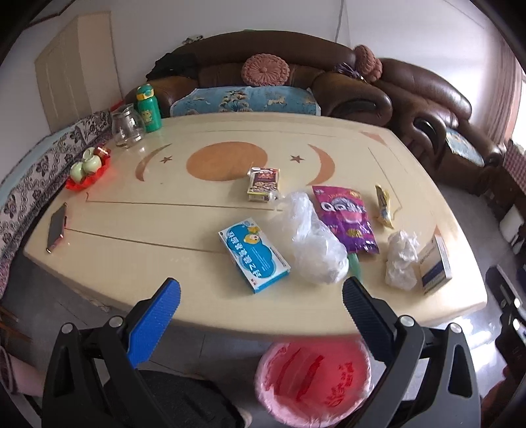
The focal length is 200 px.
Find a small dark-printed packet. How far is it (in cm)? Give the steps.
Location: (263, 183)
Edge pixels: (249, 184), (278, 185)
Span in pixels = sqrt((278 - 249)**2 + (185 - 184)**2) = 29 px
True span ~ 5.9 cm
Depth = focal length * true span / span in pixels = 200 * 5.9 / 29 = 40.7 cm
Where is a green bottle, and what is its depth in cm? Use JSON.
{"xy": [148, 107], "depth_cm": 59.9}
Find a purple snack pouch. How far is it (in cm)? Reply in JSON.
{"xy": [345, 217], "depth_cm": 32.6}
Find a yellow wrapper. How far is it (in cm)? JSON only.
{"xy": [383, 206], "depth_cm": 34.6}
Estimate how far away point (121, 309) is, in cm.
25.7
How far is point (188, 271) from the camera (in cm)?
29.1
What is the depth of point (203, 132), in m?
0.620
